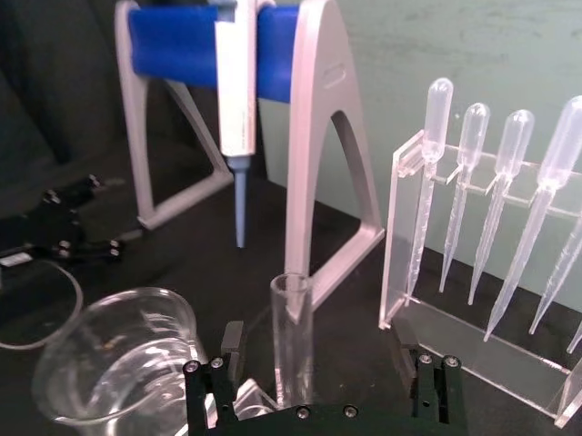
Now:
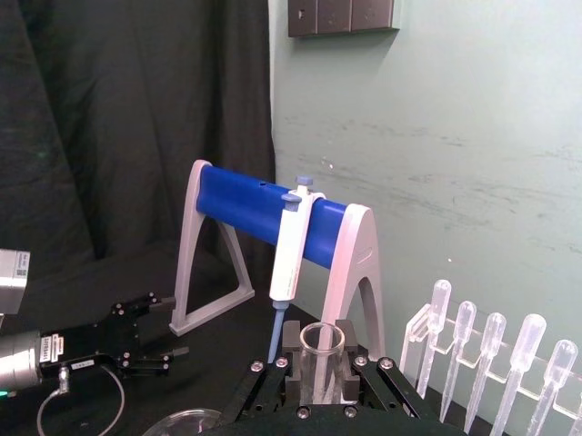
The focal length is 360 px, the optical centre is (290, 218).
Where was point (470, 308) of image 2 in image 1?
[481, 112]
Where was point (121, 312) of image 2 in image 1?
[56, 199]
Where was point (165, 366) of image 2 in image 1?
[114, 252]
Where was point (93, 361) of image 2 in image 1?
[28, 256]
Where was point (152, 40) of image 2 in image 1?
out of view
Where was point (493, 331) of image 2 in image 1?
[513, 141]
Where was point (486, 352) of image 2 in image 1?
[502, 175]
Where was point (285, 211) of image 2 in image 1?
[218, 24]
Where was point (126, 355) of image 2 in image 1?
[64, 244]
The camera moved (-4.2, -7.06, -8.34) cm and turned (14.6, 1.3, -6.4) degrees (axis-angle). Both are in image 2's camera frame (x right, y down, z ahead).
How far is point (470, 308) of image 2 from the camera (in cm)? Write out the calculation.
In image 1: (481, 112)
Lens distortion: small
Without the rotation = (481, 112) rotated by (-14.6, -1.3, 6.4) degrees = (470, 227)
Disparity in y = 227 - 308 = -81 px
Pixels from centre = 227 - 218 = 9 px
Depth = (focal length · move down - pixels from centre · move ahead) / disparity = (360 · (-7.06) - 9 · (-8.34)) / (-81) = (-2541.6 - (-75.06)) / (-81) = -2466.54 / (-81) = 30.5 cm
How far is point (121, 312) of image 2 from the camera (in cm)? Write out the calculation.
In image 1: (56, 199)
Lens distortion: small
Without the rotation = (56, 199) rotated by (-14.6, -1.3, 6.4) degrees = (40, 264)
Disparity in x = 40 - 121 = -81 px
Pixels from centre = 40 - 290 = -250 px
Depth = (focal length · move right - pixels from centre · move ahead) / disparity = (360 · (-4.2) - (-250) · (-8.34)) / (-81) = (-1512 - 2085) / (-81) = -3597 / (-81) = 44.4 cm
